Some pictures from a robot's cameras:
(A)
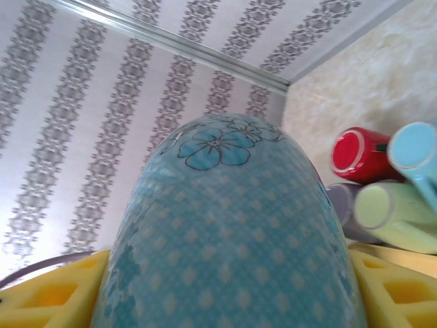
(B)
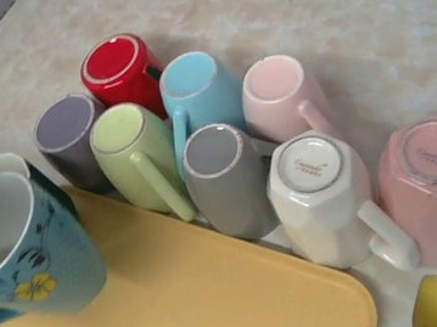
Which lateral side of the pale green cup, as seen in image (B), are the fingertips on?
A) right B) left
A
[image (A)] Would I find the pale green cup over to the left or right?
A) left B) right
B
